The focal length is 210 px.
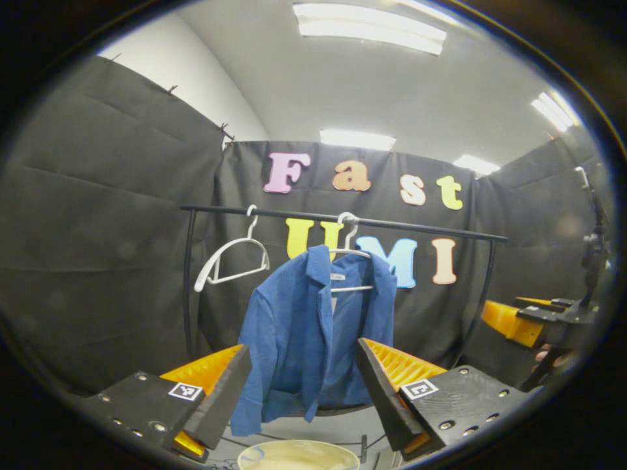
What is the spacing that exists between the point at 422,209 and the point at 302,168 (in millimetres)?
837

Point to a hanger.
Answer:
(349,250)

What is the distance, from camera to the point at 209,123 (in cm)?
127.0

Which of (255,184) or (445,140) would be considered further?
(445,140)

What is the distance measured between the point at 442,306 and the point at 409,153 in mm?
1125

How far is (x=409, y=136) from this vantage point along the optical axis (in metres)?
2.902

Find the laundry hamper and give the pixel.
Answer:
(300, 455)

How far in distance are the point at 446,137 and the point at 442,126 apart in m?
0.308

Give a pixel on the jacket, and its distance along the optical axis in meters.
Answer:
[308, 340], 0.372 meters

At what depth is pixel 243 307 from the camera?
1.102m

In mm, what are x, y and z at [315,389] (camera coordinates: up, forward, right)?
(-398, 349, 12)

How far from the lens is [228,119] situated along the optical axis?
7.088 feet

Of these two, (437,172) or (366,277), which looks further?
(437,172)

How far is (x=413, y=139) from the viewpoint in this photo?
293.9cm

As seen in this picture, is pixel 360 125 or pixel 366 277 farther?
pixel 360 125

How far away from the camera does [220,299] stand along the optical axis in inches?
44.25

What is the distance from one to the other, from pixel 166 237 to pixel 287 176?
0.898 m

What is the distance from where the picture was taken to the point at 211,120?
1302 millimetres

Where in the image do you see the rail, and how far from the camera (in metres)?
[304,215], 0.521 metres

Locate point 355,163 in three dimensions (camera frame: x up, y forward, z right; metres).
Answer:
(0.543, 1.303, 0.287)

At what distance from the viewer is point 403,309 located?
3.302ft
